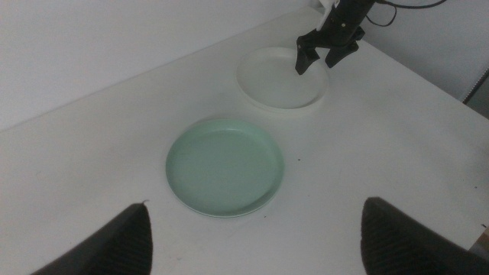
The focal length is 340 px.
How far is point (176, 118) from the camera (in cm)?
62.6
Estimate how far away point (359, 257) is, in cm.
47.8
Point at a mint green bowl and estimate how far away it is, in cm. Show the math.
Location: (225, 160)
Endpoints: (166, 168), (283, 168)
Span in the image = 283 - 166 = 117 px
True span ≈ 18.6 cm
Depth = focal length × true span / span in the image = 340 × 18.6 / 117 = 54.1 cm
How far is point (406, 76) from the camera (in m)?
0.726
